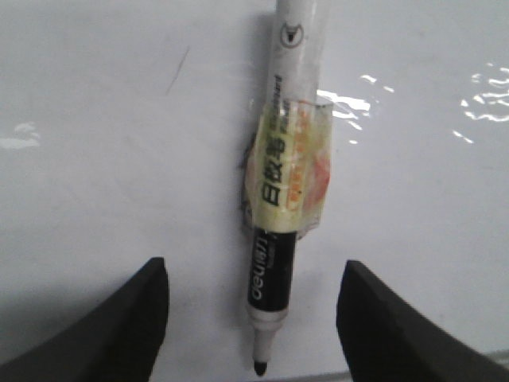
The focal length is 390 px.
the marker left-right offset: right 0.013 m
the marker camera depth: 0.110 m
the marker offset above or below gripper aim (wrist camera): up 0.073 m
